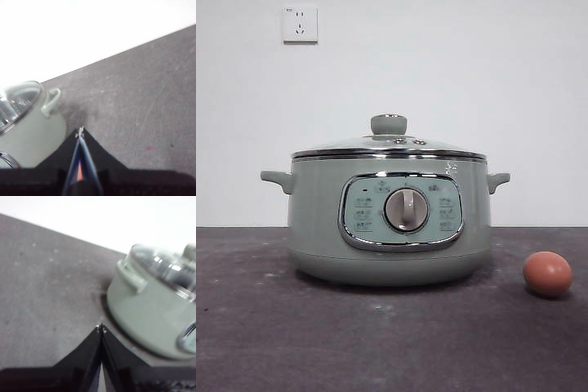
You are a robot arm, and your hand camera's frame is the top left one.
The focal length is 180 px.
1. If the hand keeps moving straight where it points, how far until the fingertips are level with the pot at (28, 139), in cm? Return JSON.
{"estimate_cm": 16.2}
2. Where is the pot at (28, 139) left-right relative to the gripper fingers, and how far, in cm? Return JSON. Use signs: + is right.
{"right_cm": -9.1}
